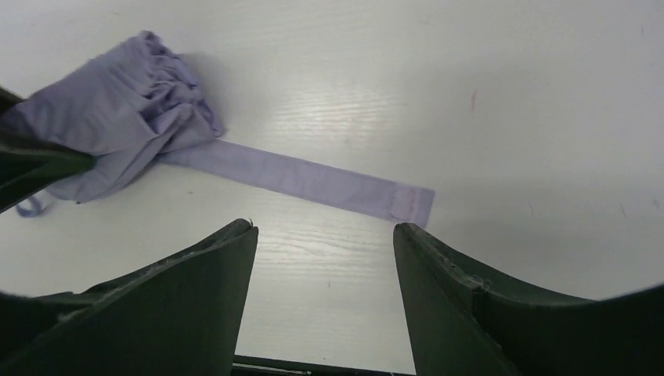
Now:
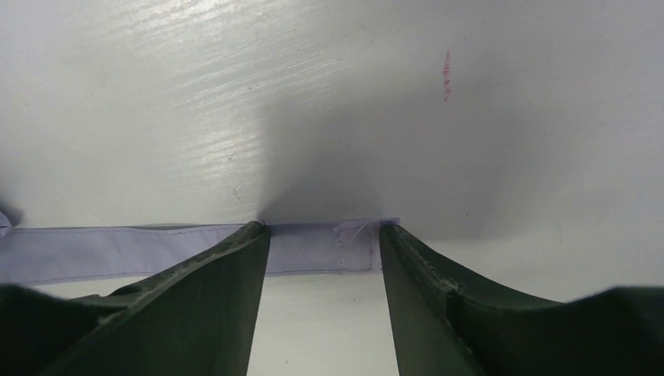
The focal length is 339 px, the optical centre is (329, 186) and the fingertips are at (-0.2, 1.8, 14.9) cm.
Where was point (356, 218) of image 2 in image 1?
[409, 182]
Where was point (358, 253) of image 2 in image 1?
[403, 207]
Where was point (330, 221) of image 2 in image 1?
[394, 180]
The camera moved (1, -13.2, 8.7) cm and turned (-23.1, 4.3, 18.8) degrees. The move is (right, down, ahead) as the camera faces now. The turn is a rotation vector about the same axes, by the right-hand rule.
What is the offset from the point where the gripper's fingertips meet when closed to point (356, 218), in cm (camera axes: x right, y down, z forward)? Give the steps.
Match in image 1: (409, 182)
Lens distortion: small
Corrected for the turn = (409, 182) rotated by (23.1, -4.3, -18.8) degrees = (360, 15)
Disparity in y = 15 − 218 = -203 px
Pixels from centre = 15 − 186 = -171 px
Depth = (focal length × move down − pixels from centre × move ahead) / disparity = (339 × (-13.2) − (-171) × 8.7) / (-203) = (-4474.8 − (-1487.7)) / (-203) = -2987.1 / (-203) = 14.7 cm
Right of the camera = (x − centre x) × depth / focal length = (356 − 329) × 14.7 / 339 = 1.2 cm
Down from the camera = (y − centre y) × depth / focal length = (218 − 186) × 14.7 / 339 = 1.4 cm
Offset = (right, down, depth) − fingertips = (1.2, 1.4, 14.7) − (-0.2, 1.8, 14.9) = (1.4, -0.4, -0.2) cm
Would closing now pinch that exact spot? yes
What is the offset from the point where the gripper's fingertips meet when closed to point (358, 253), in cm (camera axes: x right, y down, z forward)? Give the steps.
Match in image 1: (403, 207)
Lens distortion: small
Corrected for the turn = (403, 207) rotated by (23.1, -4.3, -18.8) degrees = (361, 46)
Disparity in y = 46 − 253 = -207 px
Pixels from centre = 46 − 186 = -140 px
Depth = (focal length × move down − pixels from centre × move ahead) / disparity = (339 × (-13.2) − (-140) × 8.7) / (-207) = (-4474.8 − (-1218)) / (-207) = -3256.8 / (-207) = 15.7 cm
Right of the camera = (x − centre x) × depth / focal length = (358 − 329) × 15.7 / 339 = 1.3 cm
Down from the camera = (y − centre y) × depth / focal length = (253 − 186) × 15.7 / 339 = 3.1 cm
Offset = (right, down, depth) − fingertips = (1.3, 3.1, 15.7) − (-0.2, 1.8, 14.9) = (1.5, 1.3, 0.8) cm
Would closing now pinch that exact spot? maybe
